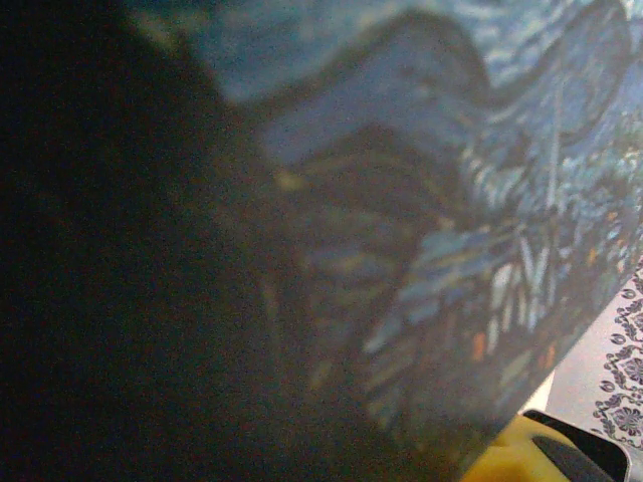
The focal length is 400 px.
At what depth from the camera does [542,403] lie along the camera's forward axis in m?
0.424

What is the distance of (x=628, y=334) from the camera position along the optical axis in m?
0.479

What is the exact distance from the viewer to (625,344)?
1.567 ft

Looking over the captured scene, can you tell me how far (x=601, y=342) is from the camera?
492 mm

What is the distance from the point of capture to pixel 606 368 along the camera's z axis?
1.576ft

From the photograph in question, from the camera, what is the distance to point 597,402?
47.4 cm

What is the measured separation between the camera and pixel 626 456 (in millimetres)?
140

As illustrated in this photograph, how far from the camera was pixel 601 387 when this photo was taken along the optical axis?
0.477 metres
